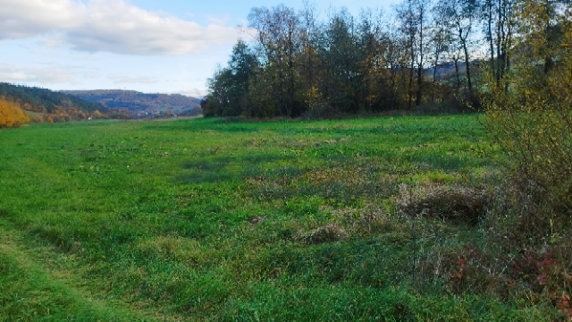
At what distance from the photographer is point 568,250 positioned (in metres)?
4.83

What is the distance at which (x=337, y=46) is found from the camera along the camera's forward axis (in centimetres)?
4575

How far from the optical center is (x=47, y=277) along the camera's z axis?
5.77m

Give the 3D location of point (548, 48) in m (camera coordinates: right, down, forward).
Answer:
(4.01, -1.72, 5.88)

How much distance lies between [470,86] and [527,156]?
132 feet

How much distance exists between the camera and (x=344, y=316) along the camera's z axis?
14.3ft

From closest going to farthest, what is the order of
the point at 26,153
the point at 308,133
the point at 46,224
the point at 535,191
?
the point at 535,191 < the point at 46,224 < the point at 26,153 < the point at 308,133

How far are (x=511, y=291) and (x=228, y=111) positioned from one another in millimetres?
60742

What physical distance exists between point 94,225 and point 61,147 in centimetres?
2026

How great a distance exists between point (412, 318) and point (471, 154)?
10.5 m

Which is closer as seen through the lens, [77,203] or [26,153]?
[77,203]

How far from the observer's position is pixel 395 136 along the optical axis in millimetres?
20141

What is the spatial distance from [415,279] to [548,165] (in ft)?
9.15

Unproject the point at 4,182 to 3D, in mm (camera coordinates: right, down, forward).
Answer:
(-9658, 722, 13211)

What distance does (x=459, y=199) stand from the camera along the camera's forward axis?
7.46 metres

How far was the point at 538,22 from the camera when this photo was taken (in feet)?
20.1

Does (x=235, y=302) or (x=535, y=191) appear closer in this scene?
(x=235, y=302)

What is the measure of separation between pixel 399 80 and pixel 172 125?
30.3 meters

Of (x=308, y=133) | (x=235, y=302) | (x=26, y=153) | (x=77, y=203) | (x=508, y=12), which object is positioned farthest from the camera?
(x=308, y=133)

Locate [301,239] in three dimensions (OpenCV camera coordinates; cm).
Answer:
(28, 140, 688)

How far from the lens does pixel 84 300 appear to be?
5105mm

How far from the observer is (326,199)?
9383 mm

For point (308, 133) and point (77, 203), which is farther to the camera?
point (308, 133)
